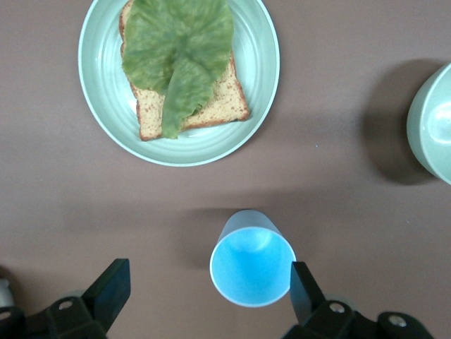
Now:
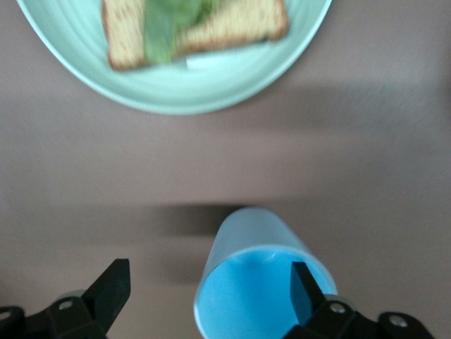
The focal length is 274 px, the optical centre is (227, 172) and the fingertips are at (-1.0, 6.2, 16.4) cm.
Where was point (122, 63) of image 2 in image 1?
[148, 136]
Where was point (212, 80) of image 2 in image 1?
[204, 145]
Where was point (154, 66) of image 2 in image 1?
[167, 138]
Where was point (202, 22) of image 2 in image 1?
[196, 114]
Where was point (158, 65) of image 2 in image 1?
[169, 135]
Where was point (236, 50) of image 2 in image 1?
[218, 126]
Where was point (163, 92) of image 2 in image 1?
[173, 153]
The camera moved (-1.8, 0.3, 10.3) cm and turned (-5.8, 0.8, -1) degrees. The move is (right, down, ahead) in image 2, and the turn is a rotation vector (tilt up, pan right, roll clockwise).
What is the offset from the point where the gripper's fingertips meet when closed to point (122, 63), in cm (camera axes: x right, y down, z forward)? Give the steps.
Same point in image 1: (148, 136)
Lens distortion: small
Without the rotation = (148, 136) rotated by (5.8, -0.8, 1) degrees = (143, 106)
Parallax in y = 106 - 63 = 43 px
Pixels from centre = 106 - 172 = -66 px
Depth = (focal length * move down - pixels from centre * move ahead) / parallax = (274 * 0.3 - (-66) * 10.3) / 43 = (82.2 - (-679.8)) / 43 = 762 / 43 = 17.7 cm
Right of the camera = (x - centre x) * depth / focal length = (122 - 227) * 17.7 / 274 = -6.8 cm
Down from the camera = (y - centre y) * depth / focal length = (63 - 172) * 17.7 / 274 = -7.0 cm
Offset = (right, down, depth) - fingertips = (-6.8, -7.0, 17.7) - (-1.0, 6.2, 16.4) = (-5.8, -13.2, 1.3) cm
Between the fingers? no
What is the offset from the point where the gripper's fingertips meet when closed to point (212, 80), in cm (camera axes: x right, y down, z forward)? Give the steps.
Same point in image 1: (204, 145)
Lens distortion: small
Without the rotation = (204, 145) rotated by (5.8, -0.8, 1) degrees = (200, 116)
Parallax in y = 116 - 80 = 36 px
Pixels from centre = 116 - 172 = -56 px
Depth = (focal length * move down - pixels from centre * move ahead) / parallax = (274 * 0.3 - (-56) * 10.3) / 36 = (82.2 - (-576.8)) / 36 = 659 / 36 = 18.3 cm
Right of the camera = (x - centre x) * depth / focal length = (212 - 227) * 18.3 / 274 = -1.0 cm
Down from the camera = (y - centre y) * depth / focal length = (80 - 172) * 18.3 / 274 = -6.1 cm
Offset = (right, down, depth) - fingertips = (-1.0, -6.1, 18.3) - (-1.0, 6.2, 16.4) = (0.0, -12.3, 1.9) cm
Between the fingers? no
